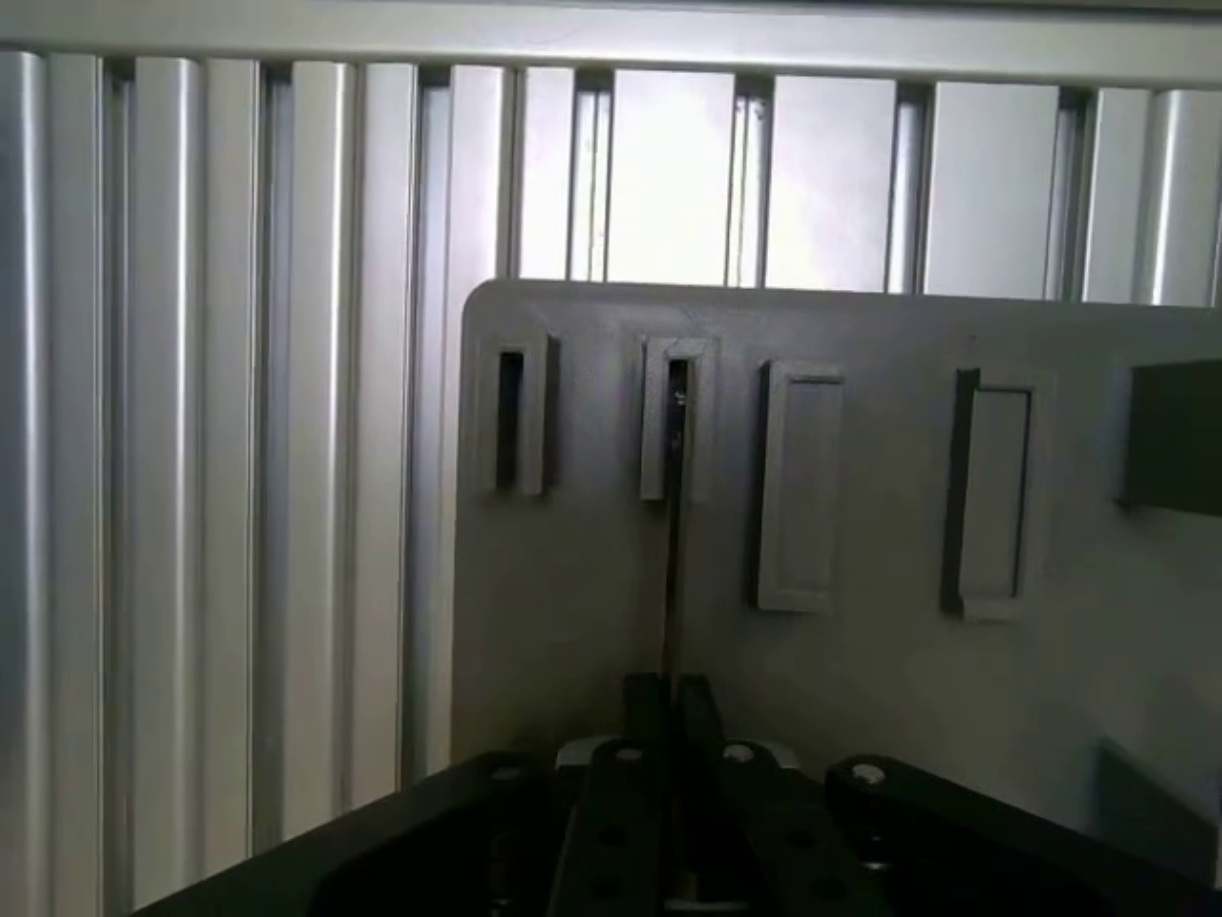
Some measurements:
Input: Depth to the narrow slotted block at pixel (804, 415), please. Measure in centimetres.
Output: The narrow slotted block at pixel (804, 415) sits about 17 cm away.
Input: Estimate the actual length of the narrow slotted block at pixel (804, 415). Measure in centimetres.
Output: Looks like 6 cm.
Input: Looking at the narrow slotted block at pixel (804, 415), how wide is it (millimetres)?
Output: Maybe 18 mm.
